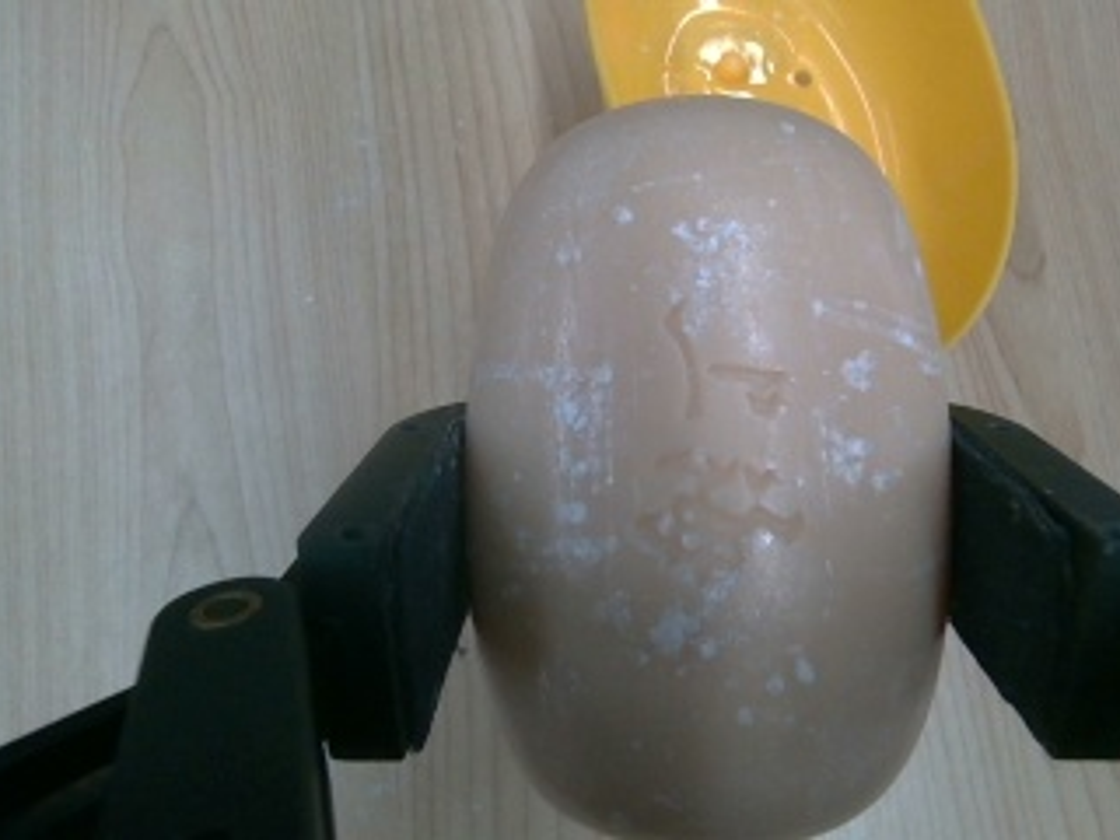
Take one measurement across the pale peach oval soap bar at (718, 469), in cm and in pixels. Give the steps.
True size ≈ 5.3 cm
Edges: (470, 469), (946, 469)
Apparent size = 946 - 470 = 476 px
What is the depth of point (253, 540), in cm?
18.6
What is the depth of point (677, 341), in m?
0.077
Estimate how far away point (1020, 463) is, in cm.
8.1
